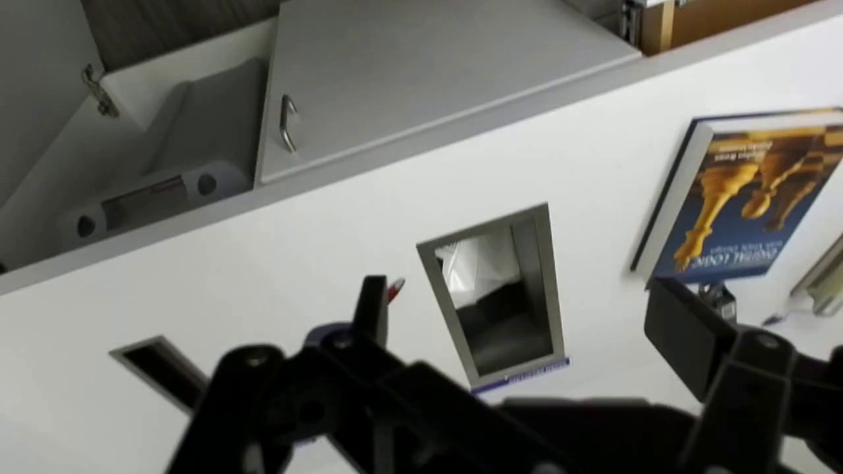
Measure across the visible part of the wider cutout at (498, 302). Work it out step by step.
True span ≈ 16.7 cm
Endpoints: (444, 320), (556, 283)
Span in the image = √((556 - 444)² + (320 - 283)²) = 118 px
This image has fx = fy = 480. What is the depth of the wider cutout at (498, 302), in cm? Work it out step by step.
Depth = focal length · true span / span in the image = 480 · 16.7 / 118 = 67.9 cm
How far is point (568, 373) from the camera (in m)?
0.846
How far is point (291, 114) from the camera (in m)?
0.657
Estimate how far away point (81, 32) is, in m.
1.088
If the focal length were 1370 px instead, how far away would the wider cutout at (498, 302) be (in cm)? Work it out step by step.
Depth = focal length · true span / span in the image = 1370 · 16.7 / 118 = 193.9 cm
